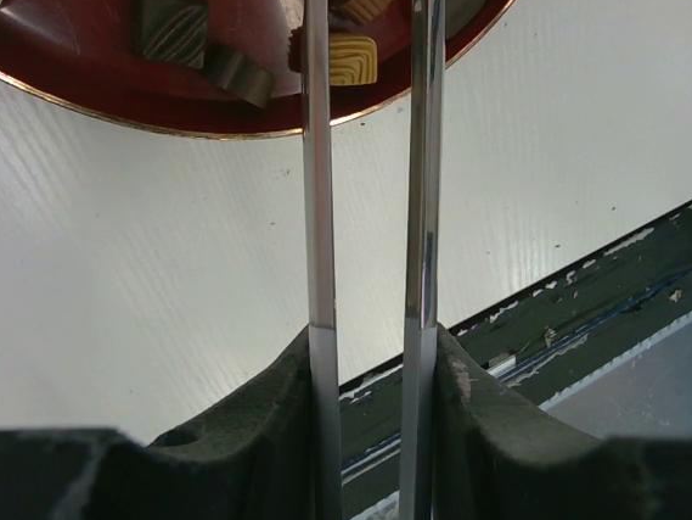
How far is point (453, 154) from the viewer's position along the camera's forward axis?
0.933 feet

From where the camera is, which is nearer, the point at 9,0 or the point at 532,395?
the point at 9,0

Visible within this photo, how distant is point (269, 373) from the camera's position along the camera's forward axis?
0.103m

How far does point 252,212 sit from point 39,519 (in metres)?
0.231

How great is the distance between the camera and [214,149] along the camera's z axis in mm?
238

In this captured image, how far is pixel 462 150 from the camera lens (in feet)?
0.937

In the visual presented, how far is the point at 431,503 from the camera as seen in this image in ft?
0.338

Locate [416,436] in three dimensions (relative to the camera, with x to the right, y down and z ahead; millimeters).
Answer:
(14, 36, 105)

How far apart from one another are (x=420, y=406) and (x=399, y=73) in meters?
0.172

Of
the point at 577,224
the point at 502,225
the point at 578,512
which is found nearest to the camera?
the point at 578,512

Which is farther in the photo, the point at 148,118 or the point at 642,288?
the point at 642,288

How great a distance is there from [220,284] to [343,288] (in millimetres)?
68

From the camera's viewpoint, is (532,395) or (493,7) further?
(532,395)

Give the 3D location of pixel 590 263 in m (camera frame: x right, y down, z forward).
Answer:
(0.177, 0.003, 0.368)

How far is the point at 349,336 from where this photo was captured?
0.316 metres

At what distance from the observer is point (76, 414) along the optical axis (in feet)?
0.895

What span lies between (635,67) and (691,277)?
0.208 m

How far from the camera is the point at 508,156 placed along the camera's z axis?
29.9 cm

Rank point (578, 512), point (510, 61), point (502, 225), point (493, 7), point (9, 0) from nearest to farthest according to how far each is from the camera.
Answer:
point (578, 512)
point (9, 0)
point (493, 7)
point (510, 61)
point (502, 225)

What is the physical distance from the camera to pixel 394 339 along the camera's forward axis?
0.331 metres

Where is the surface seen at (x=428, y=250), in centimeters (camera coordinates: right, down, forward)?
(1.7, -0.2, 10.7)

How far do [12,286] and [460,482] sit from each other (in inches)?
9.05
